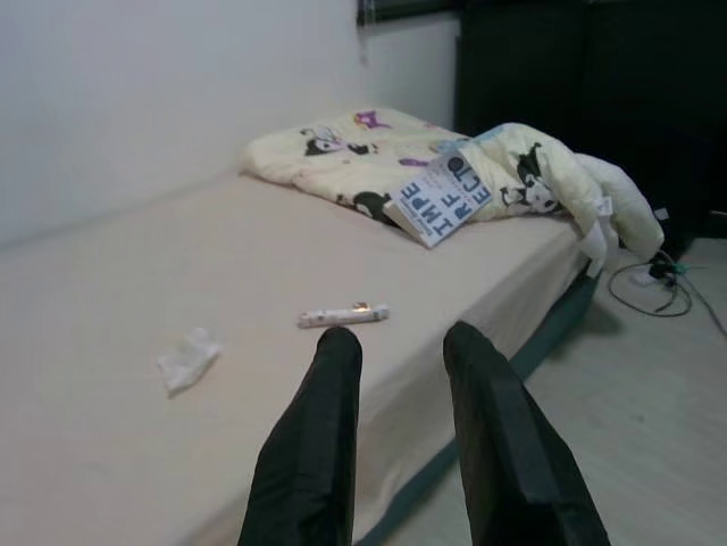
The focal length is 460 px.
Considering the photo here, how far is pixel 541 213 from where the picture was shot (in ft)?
3.486

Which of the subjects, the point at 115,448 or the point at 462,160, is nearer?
the point at 115,448

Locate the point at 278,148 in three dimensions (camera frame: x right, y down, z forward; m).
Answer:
(-0.248, -0.345, 1.307)

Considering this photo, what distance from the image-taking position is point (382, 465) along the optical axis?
2.460 ft

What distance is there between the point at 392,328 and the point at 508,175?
503 millimetres

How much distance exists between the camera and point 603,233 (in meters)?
1.034

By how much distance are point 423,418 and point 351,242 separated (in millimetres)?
393

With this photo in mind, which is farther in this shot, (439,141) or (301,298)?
(439,141)

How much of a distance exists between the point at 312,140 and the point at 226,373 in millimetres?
856

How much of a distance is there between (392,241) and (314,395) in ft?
3.036

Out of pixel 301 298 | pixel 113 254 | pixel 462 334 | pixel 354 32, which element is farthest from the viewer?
pixel 354 32

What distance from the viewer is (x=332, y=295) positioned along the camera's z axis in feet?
2.785

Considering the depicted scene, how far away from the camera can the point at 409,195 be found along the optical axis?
1015 millimetres

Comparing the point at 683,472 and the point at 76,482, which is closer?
the point at 76,482

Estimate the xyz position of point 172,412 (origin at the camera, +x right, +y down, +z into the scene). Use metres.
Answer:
(-0.271, 0.196, 0.643)

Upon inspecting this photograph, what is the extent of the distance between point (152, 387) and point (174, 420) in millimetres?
75

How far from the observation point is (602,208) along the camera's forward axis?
100.9 centimetres

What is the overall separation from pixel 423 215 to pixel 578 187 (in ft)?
1.129

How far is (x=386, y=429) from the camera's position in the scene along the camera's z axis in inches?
28.87

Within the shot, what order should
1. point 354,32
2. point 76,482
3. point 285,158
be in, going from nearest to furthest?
1. point 76,482
2. point 285,158
3. point 354,32

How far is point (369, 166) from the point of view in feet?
3.970

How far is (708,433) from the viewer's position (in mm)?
1037

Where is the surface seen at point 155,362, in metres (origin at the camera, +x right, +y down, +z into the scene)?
(-0.328, 0.141, 0.717)
